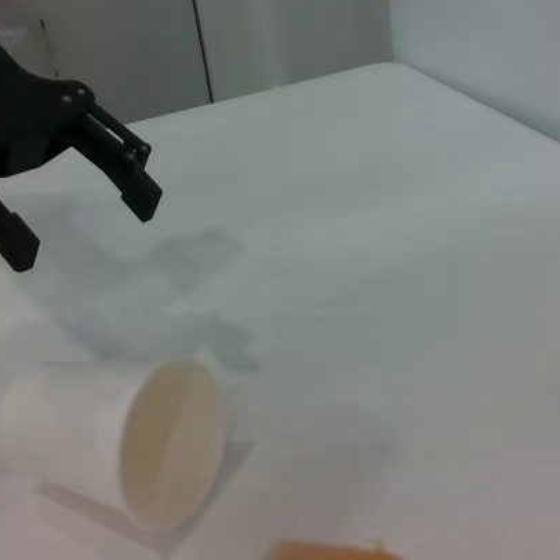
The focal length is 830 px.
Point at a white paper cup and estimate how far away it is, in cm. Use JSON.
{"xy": [109, 455], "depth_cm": 33.8}
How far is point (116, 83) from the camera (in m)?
1.965
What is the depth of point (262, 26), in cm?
150.8
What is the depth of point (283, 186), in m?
0.652
